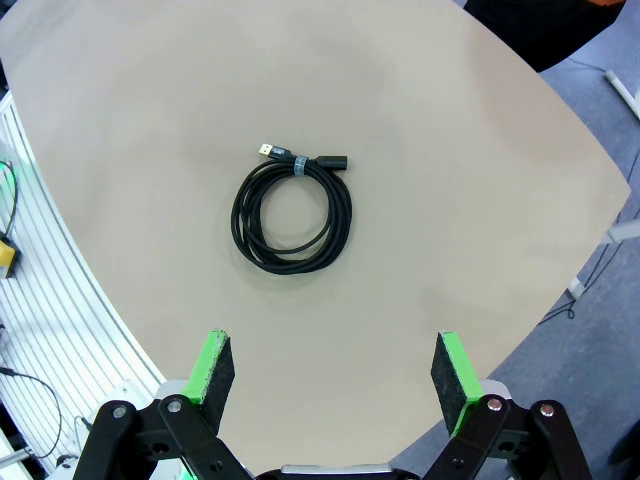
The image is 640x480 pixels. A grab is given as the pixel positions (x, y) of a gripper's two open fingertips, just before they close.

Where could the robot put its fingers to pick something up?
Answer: [[230, 200], [271, 208]]

